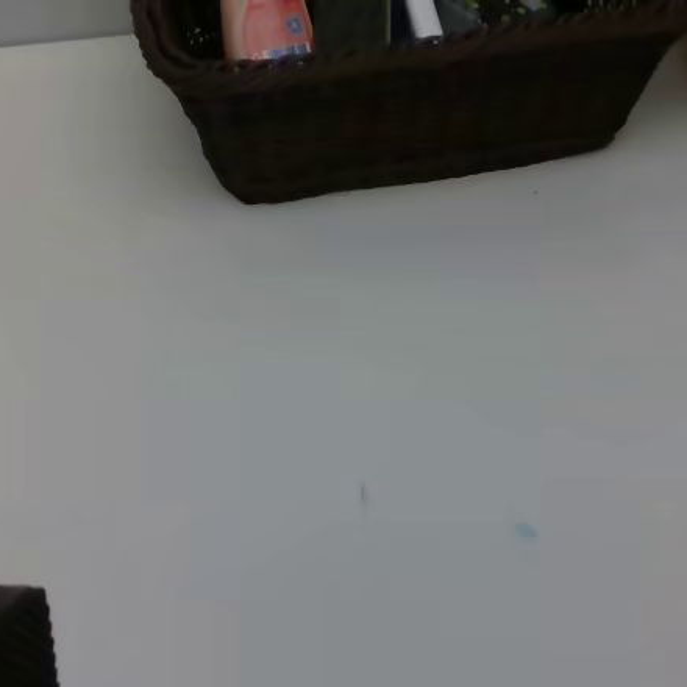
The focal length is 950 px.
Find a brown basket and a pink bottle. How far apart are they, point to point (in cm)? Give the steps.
Brown basket: at (501, 97), depth ≈ 46.6 cm
Pink bottle: at (263, 30), depth ≈ 48.0 cm
Offset across the image ≈ 12.4 cm
Depth offset = 48.0 - 46.6 = 1.4 cm
Distance = sqrt(offset across the image^2 + depth offset^2) = sqrt(12.4^2 + 1.4^2) = 12.5 cm
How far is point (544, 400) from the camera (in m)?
0.424
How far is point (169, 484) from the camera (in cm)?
39.9
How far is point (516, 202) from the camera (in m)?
0.498
